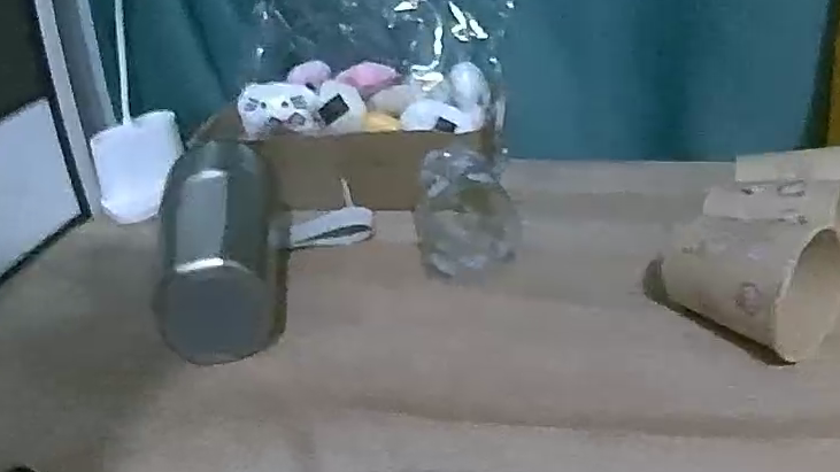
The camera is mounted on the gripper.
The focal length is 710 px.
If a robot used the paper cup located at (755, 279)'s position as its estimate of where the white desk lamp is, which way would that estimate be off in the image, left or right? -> right
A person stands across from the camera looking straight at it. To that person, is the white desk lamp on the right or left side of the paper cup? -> right
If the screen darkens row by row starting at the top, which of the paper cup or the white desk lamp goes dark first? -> the white desk lamp
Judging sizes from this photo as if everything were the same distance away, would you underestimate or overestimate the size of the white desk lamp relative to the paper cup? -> underestimate
